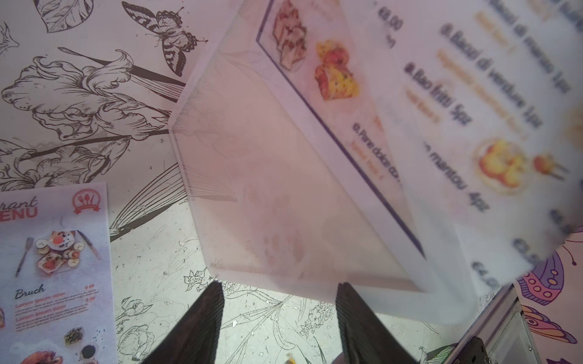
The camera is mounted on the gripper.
Prompt: If I wanted my jaws lined up with the pale Special Menu @ x=57, y=325, how far would I slide sideways? Reply in plain English.
Response: With respect to the gripper tips, the lateral displacement of the pale Special Menu @ x=57, y=325 is 18.6 centimetres to the left.

Prompt: Distance from the jaw tips to the pale Special Menu @ x=57, y=325 along the approach axis? Reply in plain English.
Response: Depth-wise, along the approach, the pale Special Menu @ x=57, y=325 lies in front of the fingers by 3.7 centimetres.

Prompt: in gripper-cam coordinates, is the pale Special Menu @ x=57, y=325 an up move or a down move? Reply in plain English.
Response: In the wrist camera frame, the gripper points at the pale Special Menu @ x=57, y=325 by going down.

